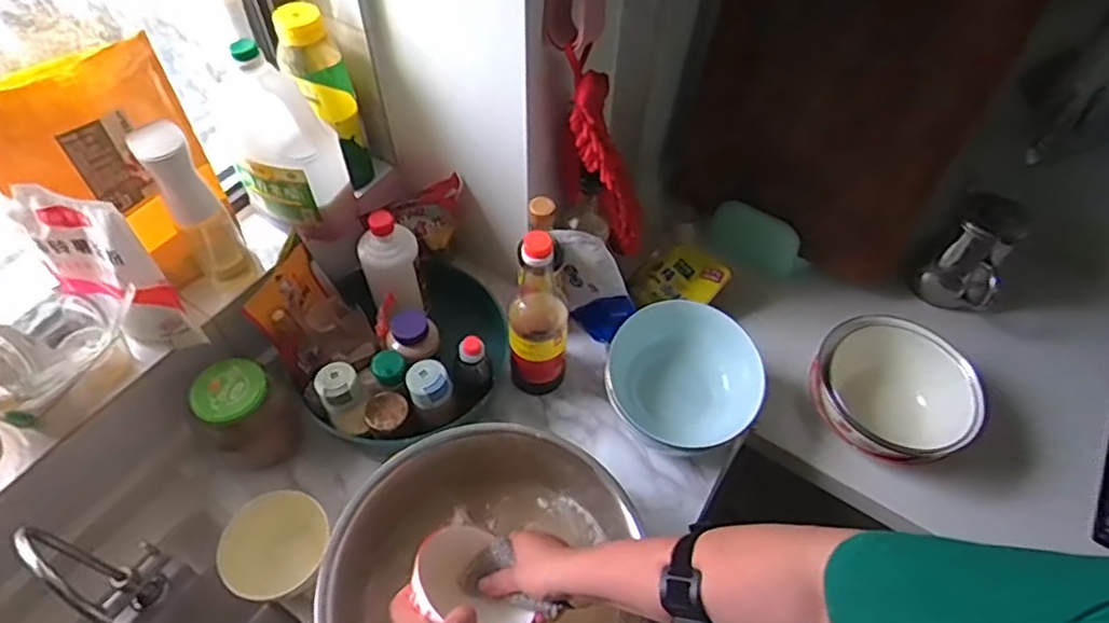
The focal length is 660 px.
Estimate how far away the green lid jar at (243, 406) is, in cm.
81.5
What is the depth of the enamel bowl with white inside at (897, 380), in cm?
88.4
